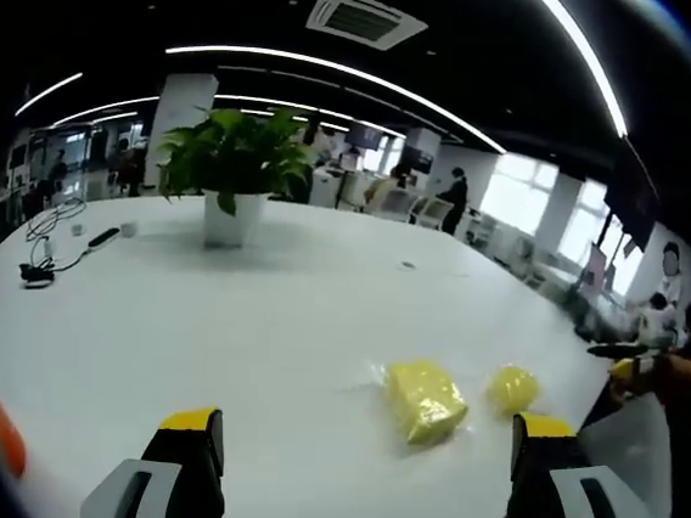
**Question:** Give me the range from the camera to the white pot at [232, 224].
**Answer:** The white pot at [232, 224] sits about 53.2 cm away.

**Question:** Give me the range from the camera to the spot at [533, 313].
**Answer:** 64.7 cm or so.

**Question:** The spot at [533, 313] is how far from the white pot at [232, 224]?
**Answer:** The distance is about 88.8 cm.

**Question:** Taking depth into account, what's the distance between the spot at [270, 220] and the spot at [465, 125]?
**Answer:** It comes to 456.9 cm.

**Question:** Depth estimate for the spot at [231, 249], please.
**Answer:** Looks like 51.9 cm.

